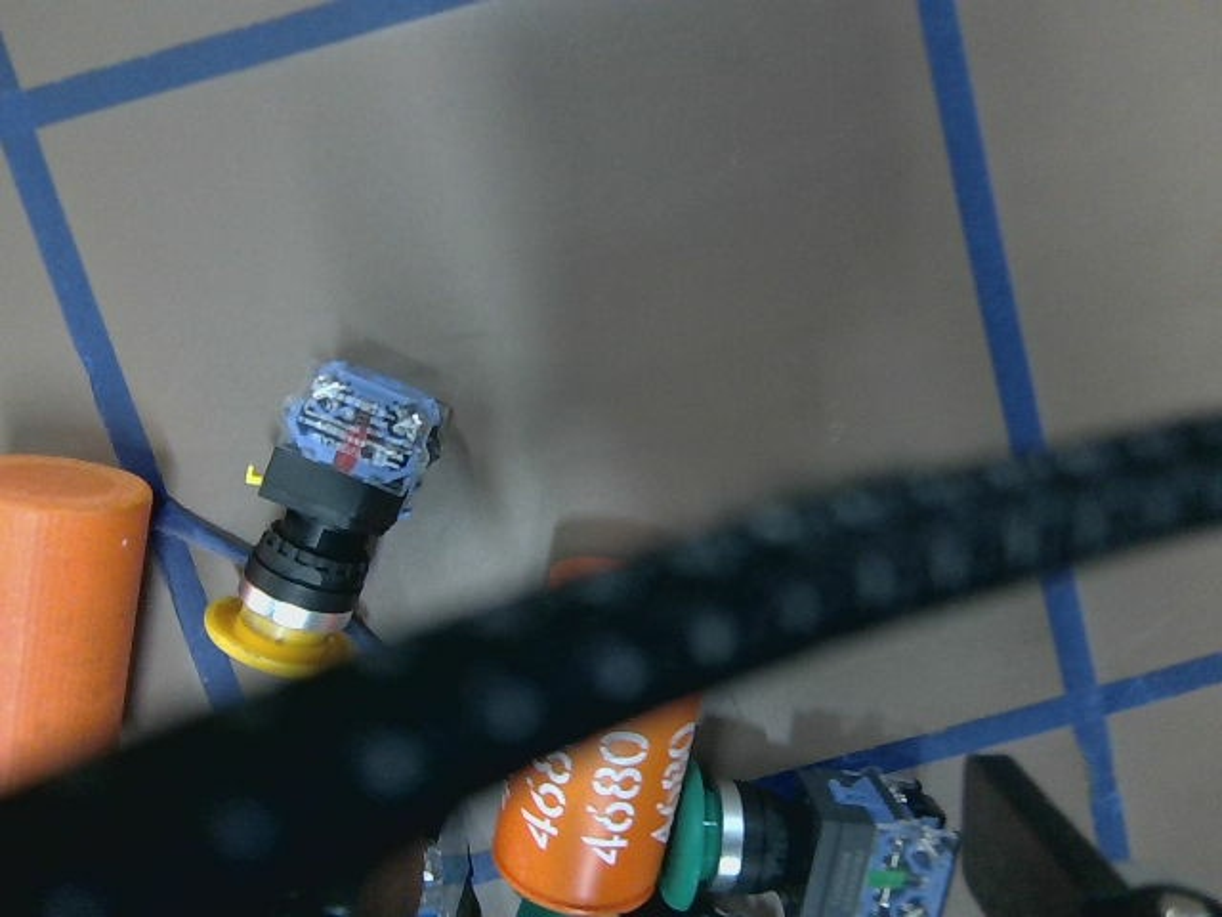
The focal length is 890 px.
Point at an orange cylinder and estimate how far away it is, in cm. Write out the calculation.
Position in the image: (73, 516)
Edges: (76, 461), (76, 763)
Apparent size = 763 - 461 = 302 px
Physical size ~ 7.7 cm
Depth = focal length * physical size / apparent size = 890 * 7.7 / 302 = 22.7 cm
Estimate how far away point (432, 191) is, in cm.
23.2
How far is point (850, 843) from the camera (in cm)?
24.0
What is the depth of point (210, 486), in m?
0.243
